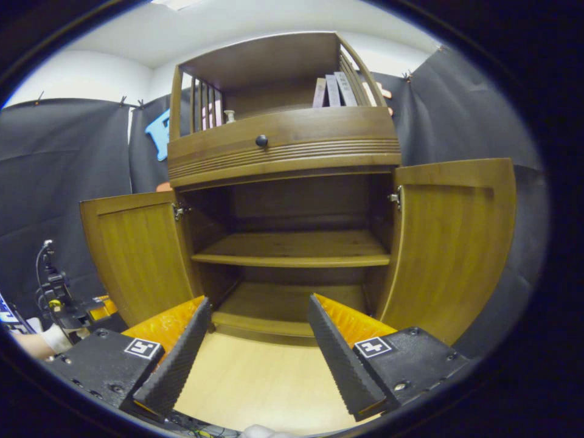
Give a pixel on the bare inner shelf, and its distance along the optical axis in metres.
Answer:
[291, 250], 0.506 metres

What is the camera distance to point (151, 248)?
35.0 cm

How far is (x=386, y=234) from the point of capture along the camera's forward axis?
431mm

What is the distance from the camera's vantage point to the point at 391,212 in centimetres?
38.4

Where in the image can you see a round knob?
[261,141]

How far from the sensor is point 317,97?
1.644 ft

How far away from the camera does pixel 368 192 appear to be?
66.4cm

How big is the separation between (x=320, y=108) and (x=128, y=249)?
0.508 m

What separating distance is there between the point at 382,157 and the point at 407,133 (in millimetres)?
699

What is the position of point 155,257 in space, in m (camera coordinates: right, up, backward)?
(-0.310, -0.102, -0.358)

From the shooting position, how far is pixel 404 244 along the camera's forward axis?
0.325m

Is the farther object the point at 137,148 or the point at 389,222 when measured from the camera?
the point at 137,148

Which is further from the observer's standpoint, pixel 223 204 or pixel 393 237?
pixel 223 204

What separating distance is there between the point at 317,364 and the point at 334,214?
1.919ft

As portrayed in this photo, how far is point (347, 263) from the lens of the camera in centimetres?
40.3

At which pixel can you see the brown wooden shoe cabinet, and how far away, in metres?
(286,152), 0.351 metres

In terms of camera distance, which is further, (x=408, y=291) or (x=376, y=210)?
(x=376, y=210)

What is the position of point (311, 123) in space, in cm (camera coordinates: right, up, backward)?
(4.5, 20.8, -33.5)

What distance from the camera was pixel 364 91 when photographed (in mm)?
386

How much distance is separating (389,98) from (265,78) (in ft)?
2.091
